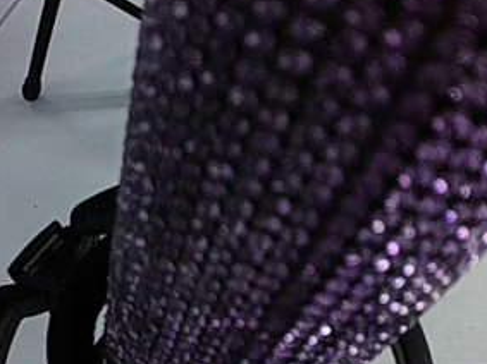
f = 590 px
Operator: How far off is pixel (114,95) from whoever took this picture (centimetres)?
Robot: ~52.5 cm.
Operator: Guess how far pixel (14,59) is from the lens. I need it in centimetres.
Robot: ~61.5 cm.
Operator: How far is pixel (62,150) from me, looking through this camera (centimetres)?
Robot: ~49.1 cm.
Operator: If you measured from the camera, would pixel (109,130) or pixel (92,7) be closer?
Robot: Pixel (109,130).
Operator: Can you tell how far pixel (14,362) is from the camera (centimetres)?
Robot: ~36.0 cm.
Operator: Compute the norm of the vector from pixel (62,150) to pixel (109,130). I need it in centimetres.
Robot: ~4.4 cm.
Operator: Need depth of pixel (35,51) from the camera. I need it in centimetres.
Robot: ~50.3 cm.
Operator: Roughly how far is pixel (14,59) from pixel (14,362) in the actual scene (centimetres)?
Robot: ~37.9 cm.
